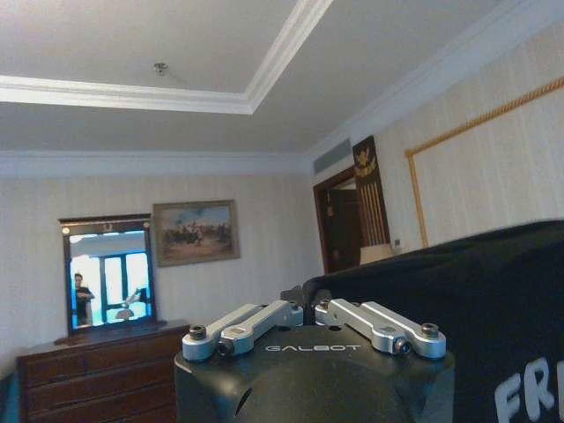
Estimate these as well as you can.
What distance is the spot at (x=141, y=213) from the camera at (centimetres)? approx. 315.2 centimetres
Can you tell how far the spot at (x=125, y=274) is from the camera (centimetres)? approx. 303.8 centimetres
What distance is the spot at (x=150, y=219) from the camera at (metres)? approx. 3.187 metres
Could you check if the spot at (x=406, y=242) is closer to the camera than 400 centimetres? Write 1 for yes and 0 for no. 1
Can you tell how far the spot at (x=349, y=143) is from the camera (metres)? approx. 3.241 metres
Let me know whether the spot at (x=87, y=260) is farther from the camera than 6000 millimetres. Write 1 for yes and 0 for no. 0
